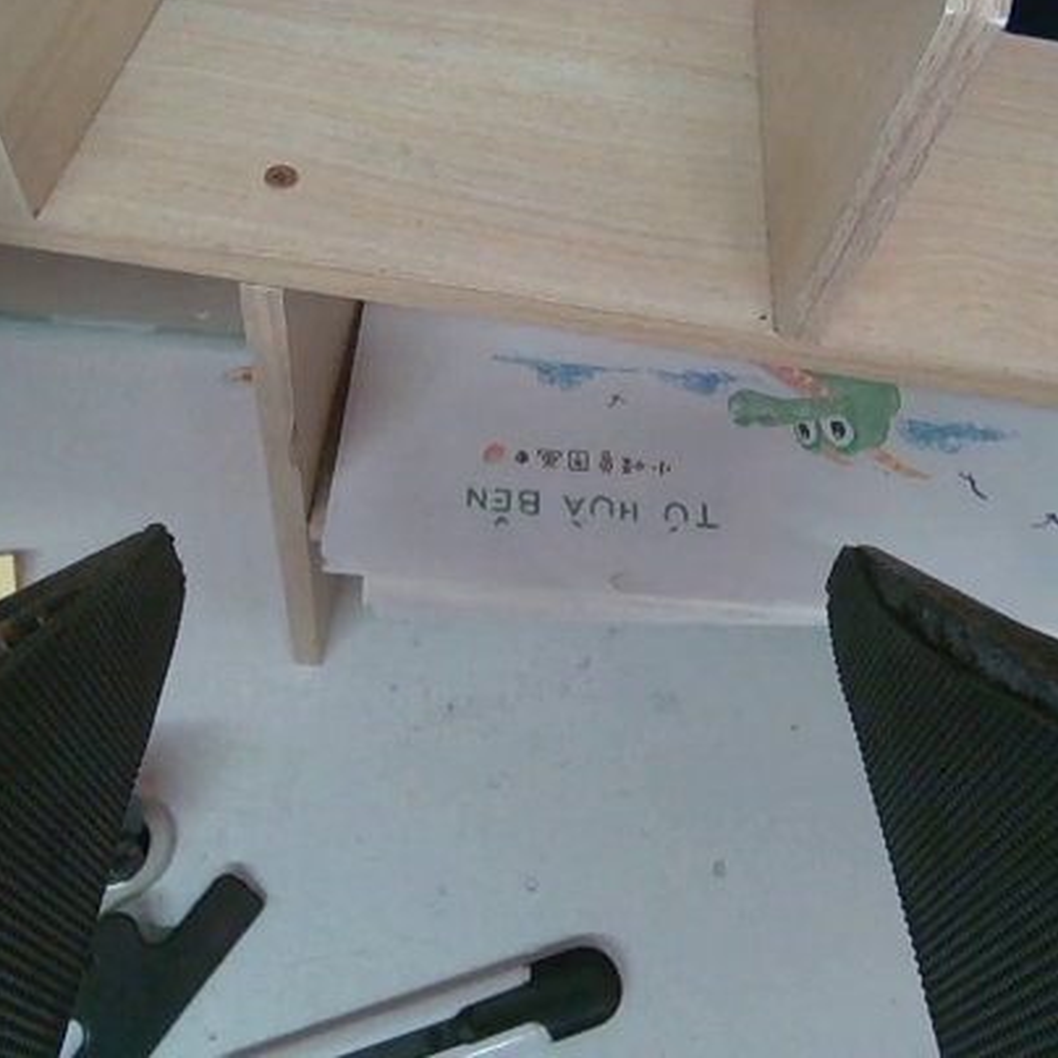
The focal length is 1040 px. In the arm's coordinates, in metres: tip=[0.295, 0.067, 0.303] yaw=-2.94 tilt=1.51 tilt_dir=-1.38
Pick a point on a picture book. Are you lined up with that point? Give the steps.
Picture book: at (729, 485)
Where the gripper would land if lowered vertically: (424, 950)
Error right in the picture ≈ 0.091 m
Error up in the picture ≈ 0.123 m
Picture right, in the arm's axes = (cos(yaw), sin(yaw)) = (cos(-2.94), sin(-2.94)) = (-0.980, -0.200)
Picture up, in the arm's axes = (-sin(yaw), cos(yaw)) = (0.200, -0.980)
Move = error right × picture right + error up × picture up = 0.091 × (-0.980, -0.200) + 0.123 × (0.200, -0.980) = (-0.065, -0.139) m
Target = tip + move = (0.295, 0.067) + (-0.065, -0.139) = (0.230, -0.072) m
Length of the move = √((-0.065)² + (-0.139)²) = 0.153 m
Lined up (within 0.02 m)? 0.153 ≥ 0.02, so no
